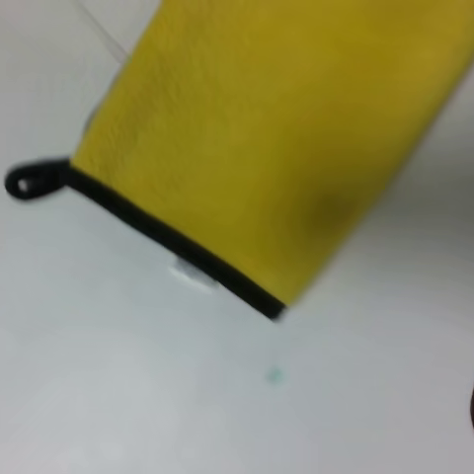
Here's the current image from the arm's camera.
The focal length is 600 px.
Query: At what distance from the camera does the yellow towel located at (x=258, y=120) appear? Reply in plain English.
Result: Somewhere near 28 cm.
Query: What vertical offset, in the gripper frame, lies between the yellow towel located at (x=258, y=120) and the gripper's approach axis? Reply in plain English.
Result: Moving 2 cm up aligns it.
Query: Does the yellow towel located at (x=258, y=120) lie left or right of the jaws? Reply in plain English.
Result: Confirmed: right.
